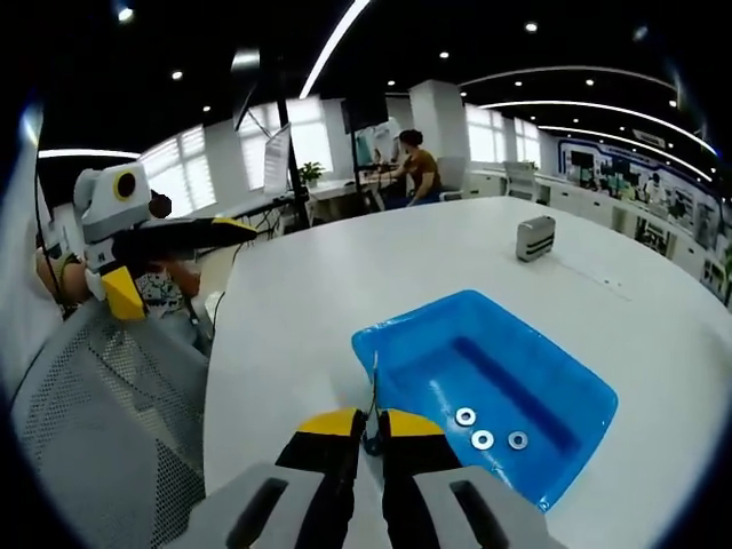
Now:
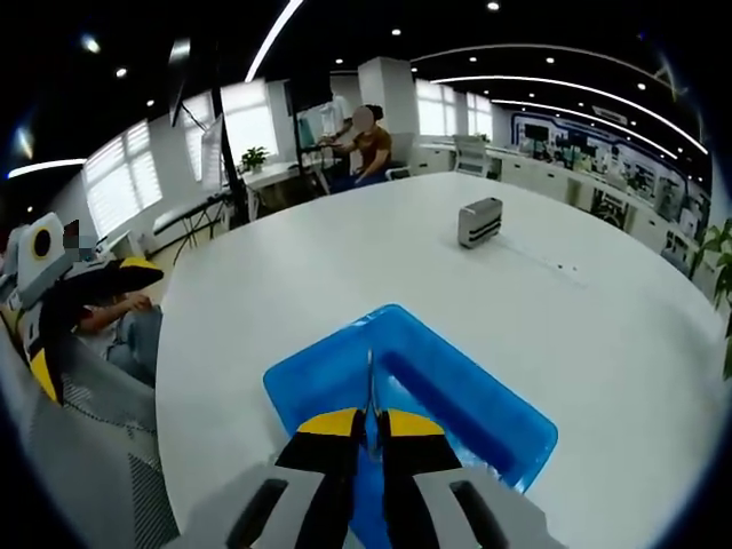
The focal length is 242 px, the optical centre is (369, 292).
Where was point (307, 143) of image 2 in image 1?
[364, 161]
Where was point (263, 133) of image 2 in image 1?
[319, 149]
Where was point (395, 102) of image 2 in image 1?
[446, 126]
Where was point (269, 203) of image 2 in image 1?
[323, 216]
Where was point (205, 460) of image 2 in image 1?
[255, 428]
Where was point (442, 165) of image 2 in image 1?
[493, 191]
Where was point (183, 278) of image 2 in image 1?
[245, 267]
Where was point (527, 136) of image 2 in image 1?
[574, 164]
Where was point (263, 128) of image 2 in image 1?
[319, 145]
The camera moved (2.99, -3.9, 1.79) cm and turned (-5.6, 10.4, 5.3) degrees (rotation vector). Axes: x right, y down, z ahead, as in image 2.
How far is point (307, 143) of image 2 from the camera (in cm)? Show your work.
Same point in image 1: (364, 161)
Lens distortion: too large to triangulate
Estimated depth ≈ 149.2 cm
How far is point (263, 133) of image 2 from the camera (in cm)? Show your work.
Same point in image 1: (319, 149)
Lens distortion: too large to triangulate
Estimated depth ≈ 309.4 cm
